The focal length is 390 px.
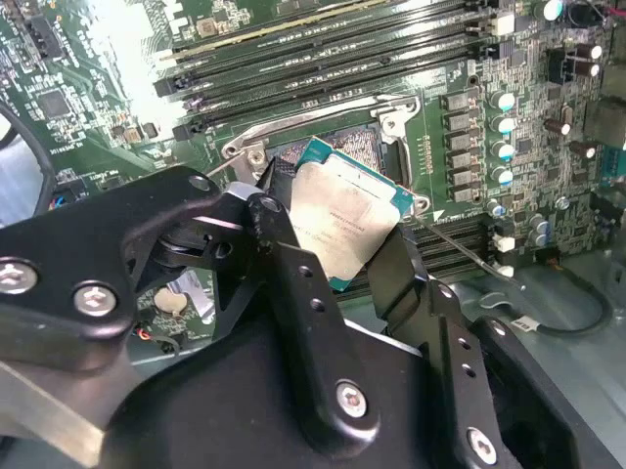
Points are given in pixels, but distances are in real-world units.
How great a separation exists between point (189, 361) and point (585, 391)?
0.624 feet

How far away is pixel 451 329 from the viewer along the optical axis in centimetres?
9.9

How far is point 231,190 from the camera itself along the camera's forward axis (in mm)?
124

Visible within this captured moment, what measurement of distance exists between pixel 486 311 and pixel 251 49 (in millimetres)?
194

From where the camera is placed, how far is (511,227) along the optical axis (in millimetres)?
212

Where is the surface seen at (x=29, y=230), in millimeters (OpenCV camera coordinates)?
(-49, 0, 67)

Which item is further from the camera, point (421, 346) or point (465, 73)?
point (465, 73)

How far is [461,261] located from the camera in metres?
0.241

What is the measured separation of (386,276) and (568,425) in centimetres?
6.9

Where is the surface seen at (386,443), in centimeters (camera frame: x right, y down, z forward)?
(1.3, 3.7, 6.7)

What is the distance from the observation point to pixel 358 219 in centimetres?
14.8

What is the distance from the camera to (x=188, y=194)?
0.327 feet

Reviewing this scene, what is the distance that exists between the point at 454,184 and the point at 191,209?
0.156 m

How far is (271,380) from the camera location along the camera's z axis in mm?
69

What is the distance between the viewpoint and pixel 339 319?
0.264 ft

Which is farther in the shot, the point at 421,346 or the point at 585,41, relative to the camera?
the point at 585,41

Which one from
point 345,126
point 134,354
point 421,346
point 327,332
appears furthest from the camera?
point 134,354

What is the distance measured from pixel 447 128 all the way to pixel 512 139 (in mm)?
39

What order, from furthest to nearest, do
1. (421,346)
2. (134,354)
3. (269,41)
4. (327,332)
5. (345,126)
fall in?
(134,354) → (345,126) → (269,41) → (421,346) → (327,332)

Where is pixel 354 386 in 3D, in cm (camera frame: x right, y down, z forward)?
(0.7, 2.7, 6.7)

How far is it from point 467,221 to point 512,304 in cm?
5.7

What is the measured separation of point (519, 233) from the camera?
0.772ft

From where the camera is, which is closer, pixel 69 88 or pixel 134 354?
pixel 69 88
